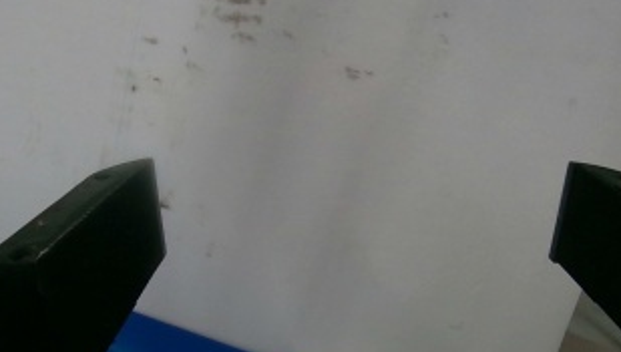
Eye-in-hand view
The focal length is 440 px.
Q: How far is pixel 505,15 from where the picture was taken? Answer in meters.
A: 0.236 m
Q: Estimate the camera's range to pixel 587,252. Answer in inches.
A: 3.3 in
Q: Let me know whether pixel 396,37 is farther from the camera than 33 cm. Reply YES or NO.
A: NO
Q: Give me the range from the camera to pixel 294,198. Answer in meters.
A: 0.268 m
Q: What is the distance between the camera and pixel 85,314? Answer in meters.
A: 0.072 m
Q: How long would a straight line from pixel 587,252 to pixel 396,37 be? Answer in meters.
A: 0.187 m
